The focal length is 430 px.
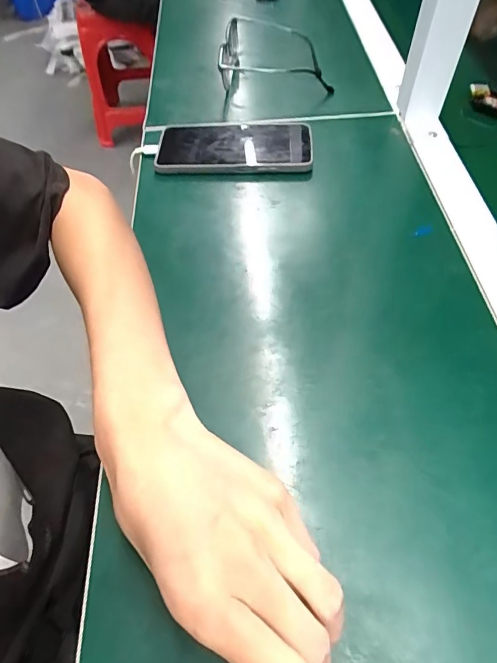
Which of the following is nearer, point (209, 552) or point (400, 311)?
point (209, 552)

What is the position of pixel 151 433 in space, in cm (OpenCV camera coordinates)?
(-5.3, 5.5, 23.5)

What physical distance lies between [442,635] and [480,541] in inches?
2.18

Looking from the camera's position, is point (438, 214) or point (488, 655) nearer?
point (488, 655)

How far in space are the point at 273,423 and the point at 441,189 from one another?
0.358 m

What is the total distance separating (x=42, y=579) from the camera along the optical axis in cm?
33.1

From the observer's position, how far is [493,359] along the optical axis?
0.315 m

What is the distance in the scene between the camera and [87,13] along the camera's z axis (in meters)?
1.425

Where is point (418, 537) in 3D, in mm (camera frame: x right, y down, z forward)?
(100, 121, 256)

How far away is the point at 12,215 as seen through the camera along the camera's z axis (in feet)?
0.989

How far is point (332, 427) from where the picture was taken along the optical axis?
29.2 cm

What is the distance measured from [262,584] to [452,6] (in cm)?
45.4

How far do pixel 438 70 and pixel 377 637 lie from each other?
0.460 metres

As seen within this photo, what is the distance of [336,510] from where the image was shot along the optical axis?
26.6 cm

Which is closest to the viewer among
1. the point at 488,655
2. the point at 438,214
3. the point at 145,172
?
the point at 488,655

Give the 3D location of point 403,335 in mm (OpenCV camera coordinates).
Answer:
(121, 3, 336)

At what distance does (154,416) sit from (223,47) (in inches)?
19.61

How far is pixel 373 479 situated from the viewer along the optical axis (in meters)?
0.274

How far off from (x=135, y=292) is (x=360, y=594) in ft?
0.771

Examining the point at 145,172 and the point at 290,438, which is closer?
the point at 290,438

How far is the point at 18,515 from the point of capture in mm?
301

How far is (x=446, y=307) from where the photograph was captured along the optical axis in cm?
34.7

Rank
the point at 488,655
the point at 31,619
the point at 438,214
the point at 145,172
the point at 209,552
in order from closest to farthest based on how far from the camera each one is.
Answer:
the point at 209,552, the point at 488,655, the point at 31,619, the point at 438,214, the point at 145,172
